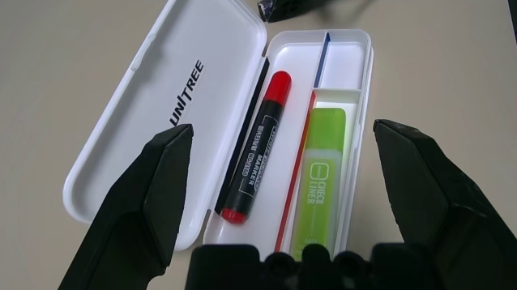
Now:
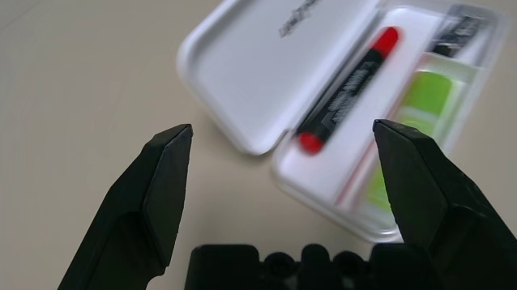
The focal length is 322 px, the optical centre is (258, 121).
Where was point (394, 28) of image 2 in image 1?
[283, 72]
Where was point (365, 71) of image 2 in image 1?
[263, 127]
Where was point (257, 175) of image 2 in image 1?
hidden
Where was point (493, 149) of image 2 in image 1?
hidden
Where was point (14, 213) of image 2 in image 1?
out of view
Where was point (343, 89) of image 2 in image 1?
[251, 150]
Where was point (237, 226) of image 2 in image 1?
out of view
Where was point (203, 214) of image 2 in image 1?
out of view
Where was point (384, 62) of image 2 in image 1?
[283, 110]
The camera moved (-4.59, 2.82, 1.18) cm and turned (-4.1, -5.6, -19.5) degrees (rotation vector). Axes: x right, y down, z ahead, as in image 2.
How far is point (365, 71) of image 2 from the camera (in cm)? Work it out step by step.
In image 1: (263, 127)
Lens distortion: small
Corrected for the turn = (263, 127) rotated by (4.1, 5.6, 19.5) degrees = (296, 111)
Parallax in x = 296 - 365 = -69 px
Pixels from centre = 296 - 258 = 38 px
Depth = (focal length * move right - pixels from centre * move ahead) / parallax = (322 * (-4.59) - 38 * 1.18) / (-69) = (-1477.98 - 44.84) / (-69) = -1522.82 / (-69) = 22.1 cm
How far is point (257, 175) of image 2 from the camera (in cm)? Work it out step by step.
In image 1: hidden, so can't triangulate
Depth: about 20.6 cm
